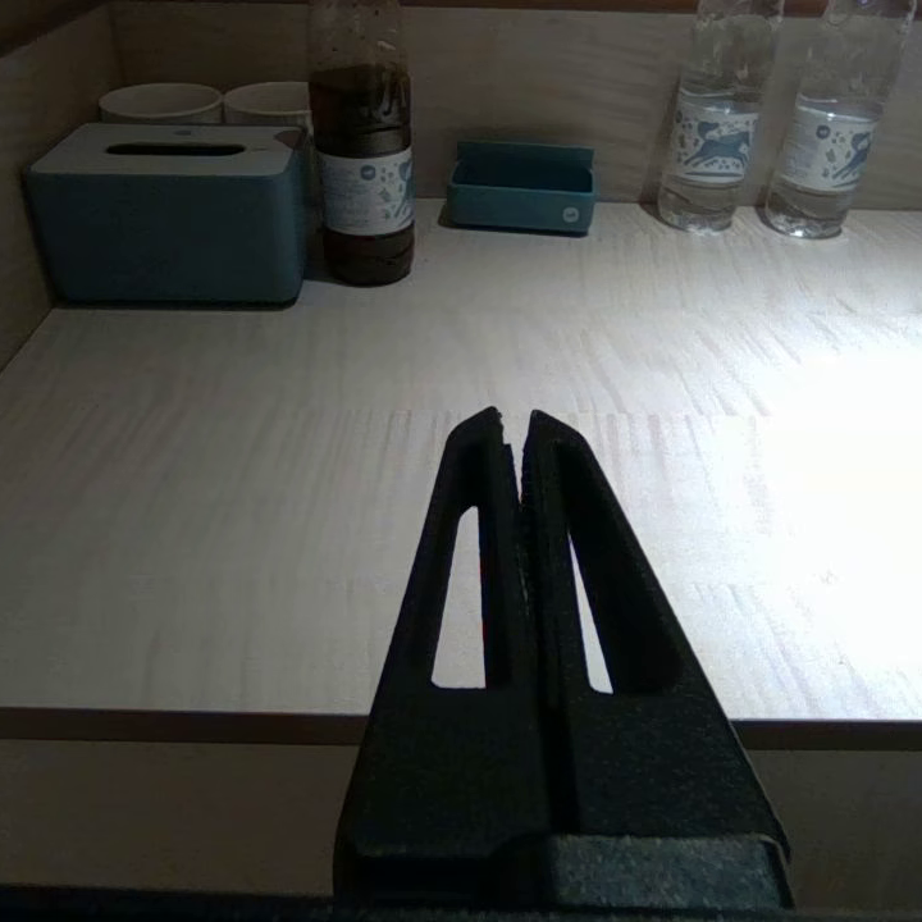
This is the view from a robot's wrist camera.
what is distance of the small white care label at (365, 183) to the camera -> Approx. 54.1 centimetres.
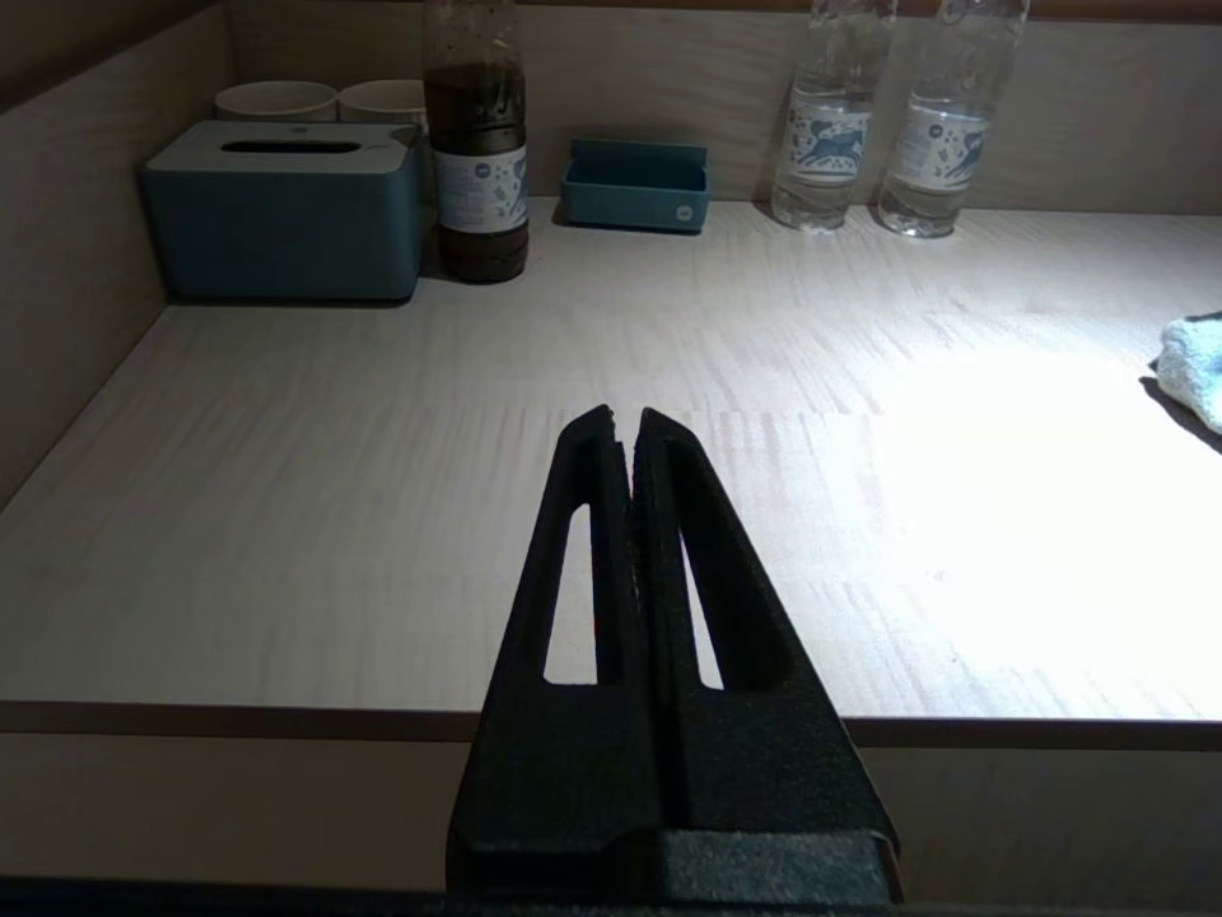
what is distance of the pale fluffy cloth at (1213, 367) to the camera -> Approx. 47.5 centimetres.
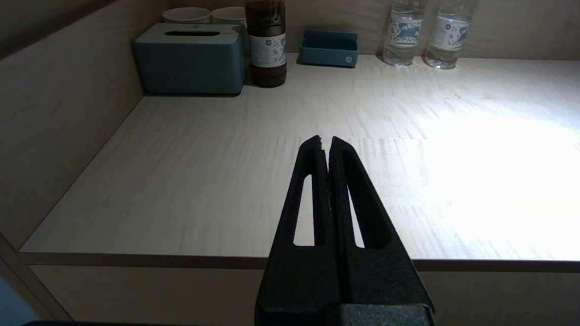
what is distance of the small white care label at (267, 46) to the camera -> Approx. 53.9 centimetres.
